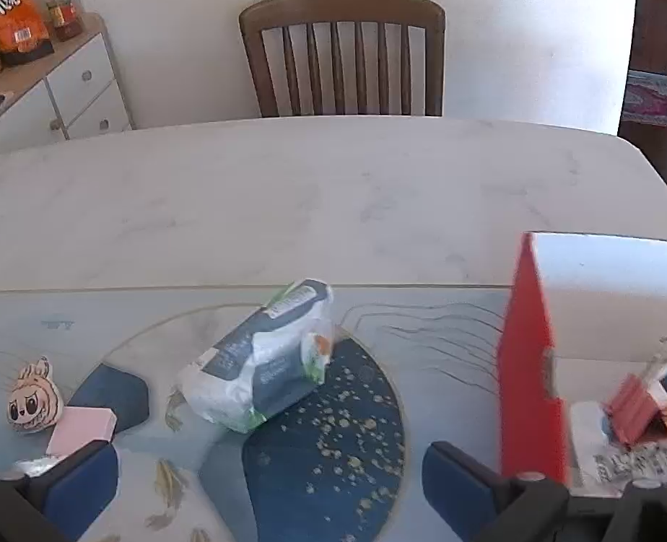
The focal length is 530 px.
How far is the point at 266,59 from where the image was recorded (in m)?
1.182

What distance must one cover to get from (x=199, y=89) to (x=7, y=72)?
0.487 m

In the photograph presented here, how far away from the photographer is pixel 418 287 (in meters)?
0.423

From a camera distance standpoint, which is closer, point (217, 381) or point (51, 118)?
point (217, 381)

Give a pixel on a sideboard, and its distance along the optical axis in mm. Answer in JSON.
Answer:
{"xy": [31, 82], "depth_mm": 907}

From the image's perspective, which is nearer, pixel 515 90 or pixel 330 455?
pixel 330 455

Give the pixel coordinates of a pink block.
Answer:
(82,430)

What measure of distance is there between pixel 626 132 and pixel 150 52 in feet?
6.633

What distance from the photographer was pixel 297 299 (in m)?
0.325

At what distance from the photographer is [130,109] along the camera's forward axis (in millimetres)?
1336

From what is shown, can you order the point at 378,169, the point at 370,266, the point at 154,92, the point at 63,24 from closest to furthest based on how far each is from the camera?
the point at 370,266
the point at 378,169
the point at 63,24
the point at 154,92

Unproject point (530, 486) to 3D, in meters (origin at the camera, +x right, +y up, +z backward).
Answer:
(0.038, -0.039, -0.091)

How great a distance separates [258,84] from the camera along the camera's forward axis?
121.7 centimetres

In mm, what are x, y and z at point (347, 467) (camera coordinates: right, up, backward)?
(10, -119, -313)

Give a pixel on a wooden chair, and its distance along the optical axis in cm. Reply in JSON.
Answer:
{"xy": [342, 53], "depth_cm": 118.3}

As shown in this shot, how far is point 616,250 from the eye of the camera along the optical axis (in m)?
0.291

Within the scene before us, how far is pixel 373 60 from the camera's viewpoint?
1.173 metres

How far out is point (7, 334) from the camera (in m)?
0.420

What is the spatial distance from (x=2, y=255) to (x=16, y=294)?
8.6 centimetres

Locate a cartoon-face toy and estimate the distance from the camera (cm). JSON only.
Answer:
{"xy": [33, 403], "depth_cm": 32.6}

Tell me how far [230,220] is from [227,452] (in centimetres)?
25.0

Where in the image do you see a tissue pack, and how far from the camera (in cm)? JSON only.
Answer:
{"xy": [258, 368], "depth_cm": 30.9}
